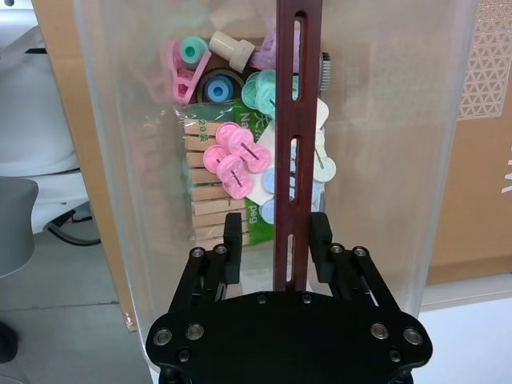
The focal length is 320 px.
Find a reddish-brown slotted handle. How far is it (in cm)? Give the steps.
Pixel: (296, 115)
Edges: (276, 144), (313, 145)
Size in pixels = √((313 - 276)² + (145 - 144)²) = 37 px
Physical size ≈ 1.9 cm
Depth = focal length · physical size / size in pixels = 320 · 1.9 / 37 = 16.4 cm
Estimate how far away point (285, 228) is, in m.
0.164
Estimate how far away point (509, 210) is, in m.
0.393
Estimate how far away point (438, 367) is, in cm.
42.2
